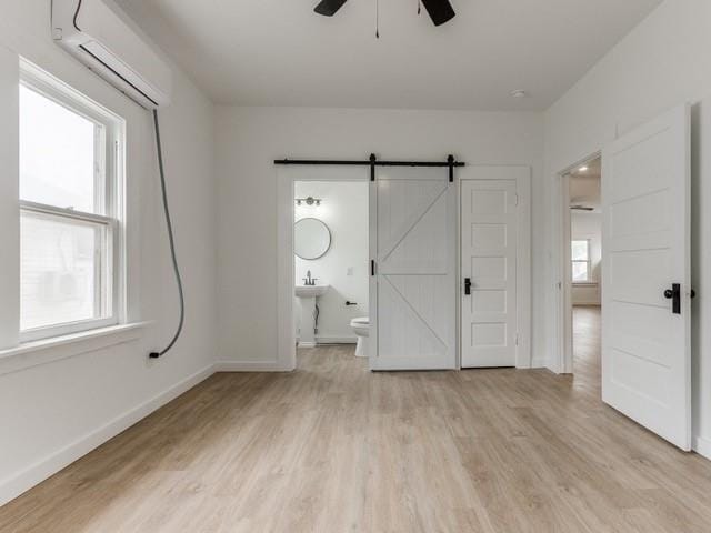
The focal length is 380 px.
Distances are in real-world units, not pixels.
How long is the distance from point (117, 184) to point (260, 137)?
1.81 meters

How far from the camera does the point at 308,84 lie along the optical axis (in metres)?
3.46

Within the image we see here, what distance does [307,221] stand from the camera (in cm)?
540

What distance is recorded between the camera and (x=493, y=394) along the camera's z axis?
316 cm

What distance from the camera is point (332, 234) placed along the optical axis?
17.7ft

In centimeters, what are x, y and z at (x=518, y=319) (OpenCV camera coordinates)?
(173, 56, 398)

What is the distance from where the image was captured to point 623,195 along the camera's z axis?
2.66 metres

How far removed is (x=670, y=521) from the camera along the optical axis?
5.11 ft

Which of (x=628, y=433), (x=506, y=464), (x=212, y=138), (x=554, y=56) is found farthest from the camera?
(x=212, y=138)

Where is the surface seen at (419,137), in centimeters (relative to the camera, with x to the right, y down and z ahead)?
(68, -138, 399)

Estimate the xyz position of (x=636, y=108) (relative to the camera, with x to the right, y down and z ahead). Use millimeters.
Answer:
(1989, -1122, 2660)

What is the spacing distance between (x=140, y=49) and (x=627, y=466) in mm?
3682

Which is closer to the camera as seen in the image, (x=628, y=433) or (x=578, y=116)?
(x=628, y=433)

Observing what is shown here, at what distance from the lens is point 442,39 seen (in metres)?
2.75

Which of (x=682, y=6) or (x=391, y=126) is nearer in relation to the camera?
(x=682, y=6)

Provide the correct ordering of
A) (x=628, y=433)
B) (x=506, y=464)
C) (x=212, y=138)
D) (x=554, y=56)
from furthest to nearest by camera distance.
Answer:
(x=212, y=138), (x=554, y=56), (x=628, y=433), (x=506, y=464)

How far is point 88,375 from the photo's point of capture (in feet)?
6.98

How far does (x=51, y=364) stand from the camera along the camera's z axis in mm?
1885

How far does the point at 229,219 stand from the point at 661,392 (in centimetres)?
382

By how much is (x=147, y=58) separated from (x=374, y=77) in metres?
1.78

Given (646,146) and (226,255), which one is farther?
(226,255)

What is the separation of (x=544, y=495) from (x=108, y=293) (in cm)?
269

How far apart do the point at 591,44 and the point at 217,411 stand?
3.92 meters
